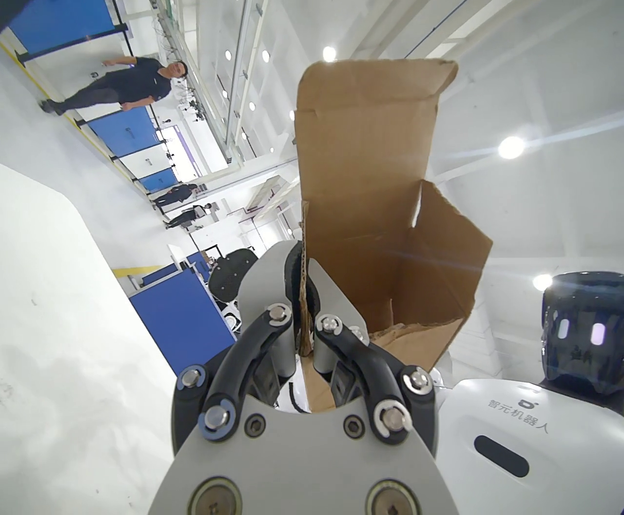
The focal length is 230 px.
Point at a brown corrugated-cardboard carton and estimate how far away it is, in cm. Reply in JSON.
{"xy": [399, 251], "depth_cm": 17.4}
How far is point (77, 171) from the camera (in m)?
2.389
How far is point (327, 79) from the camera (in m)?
0.101
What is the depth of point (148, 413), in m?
0.390
